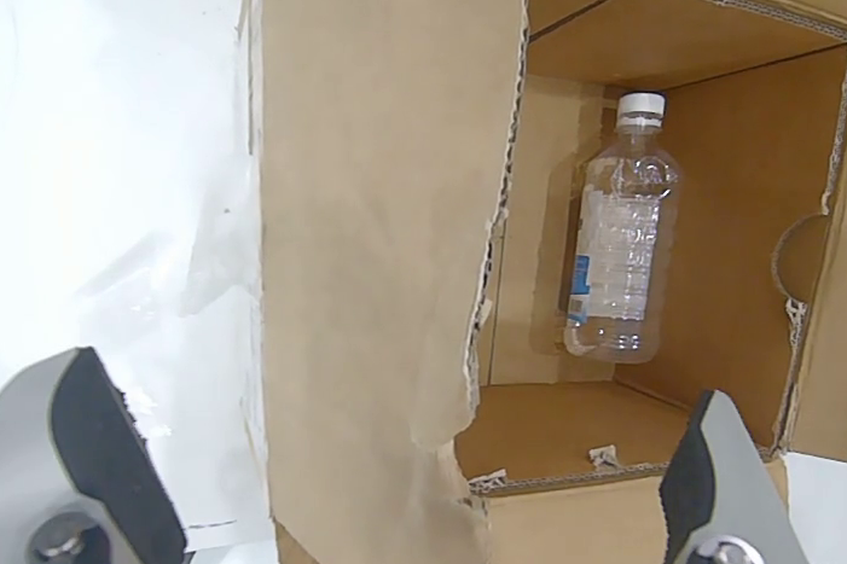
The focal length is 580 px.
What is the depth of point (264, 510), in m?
0.41
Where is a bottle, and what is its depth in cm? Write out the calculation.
Position in the image: (621, 231)
Edge pixels: (603, 363), (641, 91)
Size in the image = √((641 − 603)² + (363 − 91)²) = 275 px
Actual size ≈ 18.8 cm
Depth = focal length × actual size / size in the image = 580 × 18.8 / 275 = 39.7 cm
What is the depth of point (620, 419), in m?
0.38
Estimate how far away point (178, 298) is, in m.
0.36
